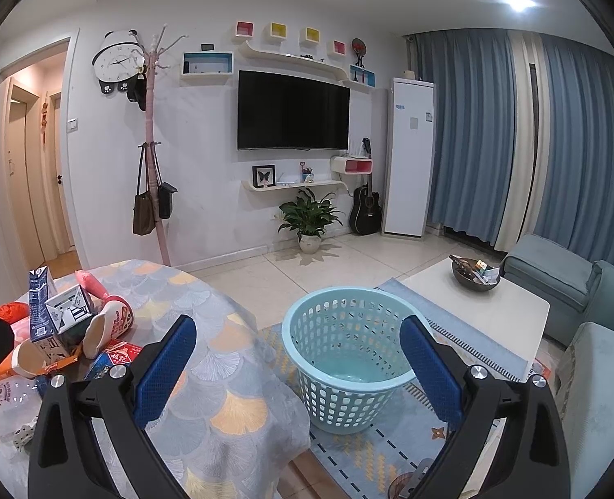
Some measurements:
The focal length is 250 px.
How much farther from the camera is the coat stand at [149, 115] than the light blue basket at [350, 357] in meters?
0.53

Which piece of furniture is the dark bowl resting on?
The dark bowl is on the low white coffee table.

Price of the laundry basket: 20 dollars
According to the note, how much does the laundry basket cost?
The laundry basket costs 20 dollars.

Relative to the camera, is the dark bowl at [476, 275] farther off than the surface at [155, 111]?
nope

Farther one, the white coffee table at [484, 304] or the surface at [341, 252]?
surface at [341, 252]

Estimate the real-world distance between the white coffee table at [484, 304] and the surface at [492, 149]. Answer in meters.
1.93

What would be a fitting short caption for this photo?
A robot gripper's view of a living room with a cluttered table and an empty plastic basket.

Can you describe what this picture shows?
It shows a living room with a wall-mounted television, blue curtains, a potted plant, a guitar and a low white table, seen past the dark jaws of a gripper.

